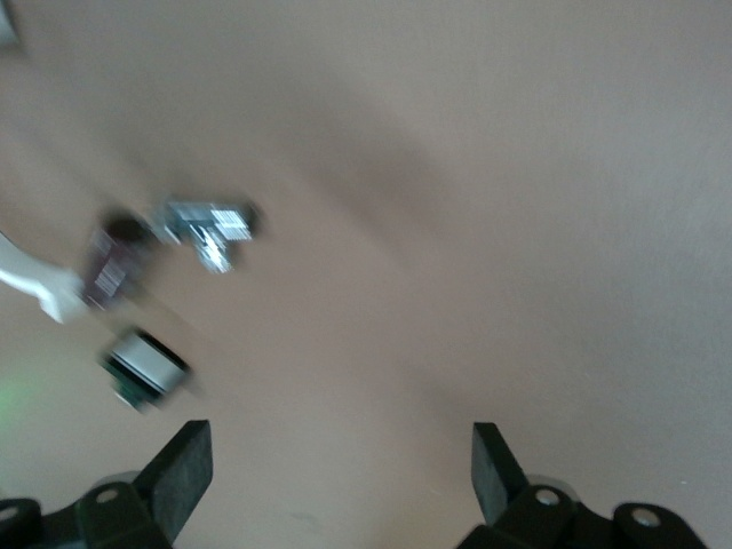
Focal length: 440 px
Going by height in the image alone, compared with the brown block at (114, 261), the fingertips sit lower.
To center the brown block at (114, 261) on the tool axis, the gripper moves 14.2 centimetres to the left and 6.4 centimetres up.
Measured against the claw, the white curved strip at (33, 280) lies left.
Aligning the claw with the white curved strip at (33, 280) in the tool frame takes 21.9 centimetres to the left and 4.9 centimetres up.
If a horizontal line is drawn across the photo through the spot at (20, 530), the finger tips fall above it.
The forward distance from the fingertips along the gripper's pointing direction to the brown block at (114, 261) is 10.5 centimetres.
